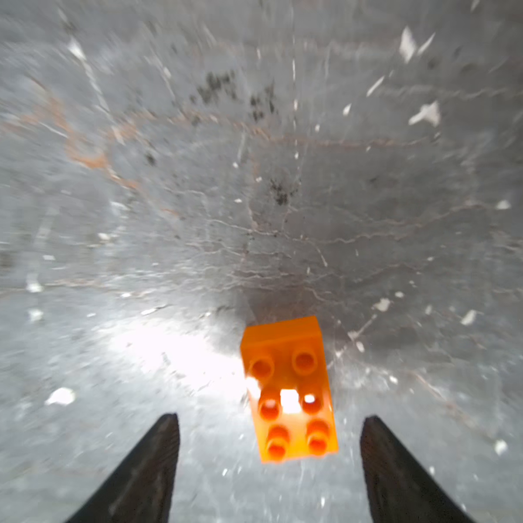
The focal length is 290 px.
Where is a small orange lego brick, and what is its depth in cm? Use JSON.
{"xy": [287, 380], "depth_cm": 11.3}
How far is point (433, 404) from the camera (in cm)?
13.4
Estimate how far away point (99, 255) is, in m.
0.128
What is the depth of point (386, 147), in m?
0.116
